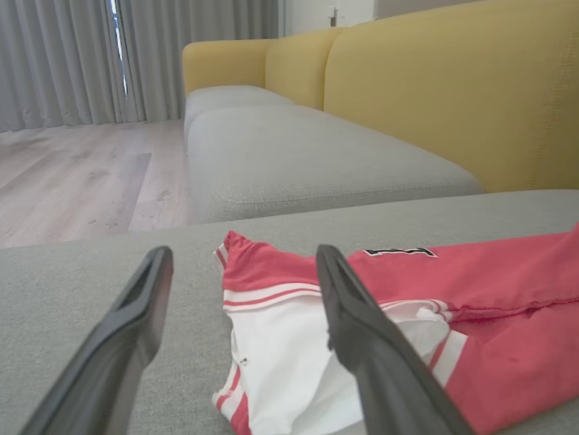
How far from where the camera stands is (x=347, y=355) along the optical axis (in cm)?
8.5

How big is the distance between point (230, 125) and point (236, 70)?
171.7 centimetres

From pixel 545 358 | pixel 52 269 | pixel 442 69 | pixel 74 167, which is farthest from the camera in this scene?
pixel 74 167

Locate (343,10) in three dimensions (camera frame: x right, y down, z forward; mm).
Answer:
(295, -1152, 2073)

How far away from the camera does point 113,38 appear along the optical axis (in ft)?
10.039

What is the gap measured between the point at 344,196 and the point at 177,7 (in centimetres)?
324.1

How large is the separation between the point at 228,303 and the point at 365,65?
1202 millimetres

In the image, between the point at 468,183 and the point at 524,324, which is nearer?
the point at 524,324

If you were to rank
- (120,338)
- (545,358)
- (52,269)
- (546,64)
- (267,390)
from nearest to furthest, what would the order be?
1. (120,338)
2. (267,390)
3. (545,358)
4. (52,269)
5. (546,64)

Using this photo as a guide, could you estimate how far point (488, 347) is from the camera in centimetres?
23.6

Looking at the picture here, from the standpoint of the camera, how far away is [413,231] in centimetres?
41.0

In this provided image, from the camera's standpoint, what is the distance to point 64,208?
1405mm

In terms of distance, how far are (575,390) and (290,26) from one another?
10.731 ft

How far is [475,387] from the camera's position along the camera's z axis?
0.680ft

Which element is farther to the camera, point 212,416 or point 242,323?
point 242,323

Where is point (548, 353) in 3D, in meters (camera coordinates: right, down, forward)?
(0.154, 0.082, 0.229)

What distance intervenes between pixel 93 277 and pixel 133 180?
158.9cm

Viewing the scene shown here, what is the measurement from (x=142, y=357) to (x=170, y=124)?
3417mm

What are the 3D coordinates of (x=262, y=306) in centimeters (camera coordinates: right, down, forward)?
(-1.9, 6.4, 25.8)

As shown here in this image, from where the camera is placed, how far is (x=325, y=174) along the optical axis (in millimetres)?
693

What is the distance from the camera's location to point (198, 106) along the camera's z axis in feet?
5.740

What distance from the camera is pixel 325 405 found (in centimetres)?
18.4

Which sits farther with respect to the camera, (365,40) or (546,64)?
(365,40)
